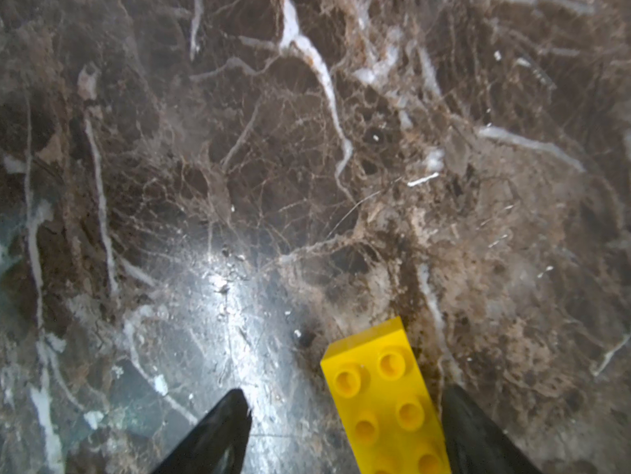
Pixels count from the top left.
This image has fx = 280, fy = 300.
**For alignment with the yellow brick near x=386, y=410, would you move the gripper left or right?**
Right.

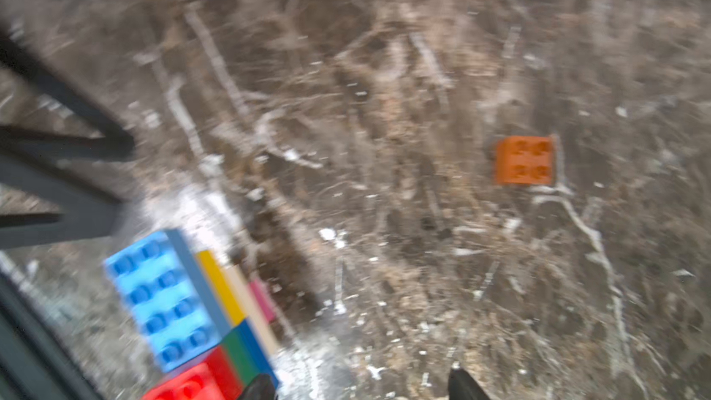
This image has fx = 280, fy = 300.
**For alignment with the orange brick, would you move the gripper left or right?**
Right.

